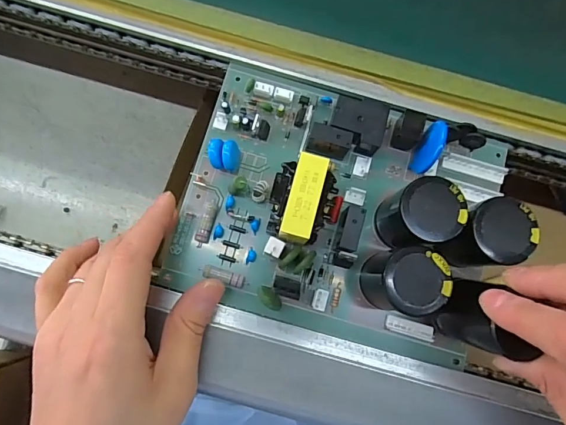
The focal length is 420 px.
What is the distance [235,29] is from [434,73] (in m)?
0.126

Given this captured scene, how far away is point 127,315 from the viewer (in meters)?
0.184

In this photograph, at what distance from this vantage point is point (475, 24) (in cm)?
27.5

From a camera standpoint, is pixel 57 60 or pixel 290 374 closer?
pixel 290 374

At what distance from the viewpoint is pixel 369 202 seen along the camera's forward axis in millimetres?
256

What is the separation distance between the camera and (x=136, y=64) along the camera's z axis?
301mm

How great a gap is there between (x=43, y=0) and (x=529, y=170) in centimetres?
34.5

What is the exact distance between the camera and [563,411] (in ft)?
0.597

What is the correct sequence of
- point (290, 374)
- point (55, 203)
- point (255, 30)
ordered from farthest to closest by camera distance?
1. point (55, 203)
2. point (255, 30)
3. point (290, 374)

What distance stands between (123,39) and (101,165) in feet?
0.408

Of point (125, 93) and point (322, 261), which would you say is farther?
point (125, 93)

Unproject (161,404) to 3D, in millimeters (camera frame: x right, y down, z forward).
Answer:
(-54, 85, 185)

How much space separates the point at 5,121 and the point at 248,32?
0.244 metres

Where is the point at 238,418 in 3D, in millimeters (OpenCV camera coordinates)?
(-40, 187, 381)

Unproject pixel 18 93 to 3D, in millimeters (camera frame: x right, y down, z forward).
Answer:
(-231, -104, 366)

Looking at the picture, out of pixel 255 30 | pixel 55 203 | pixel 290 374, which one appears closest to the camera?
pixel 290 374

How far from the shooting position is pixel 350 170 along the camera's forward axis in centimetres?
26.0

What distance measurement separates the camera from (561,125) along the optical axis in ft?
0.849

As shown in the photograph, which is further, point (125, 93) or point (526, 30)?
point (125, 93)

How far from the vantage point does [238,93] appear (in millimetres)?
265

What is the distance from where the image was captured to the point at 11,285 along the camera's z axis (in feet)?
0.765

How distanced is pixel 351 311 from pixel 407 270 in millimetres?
58

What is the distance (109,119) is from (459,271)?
1.000 feet
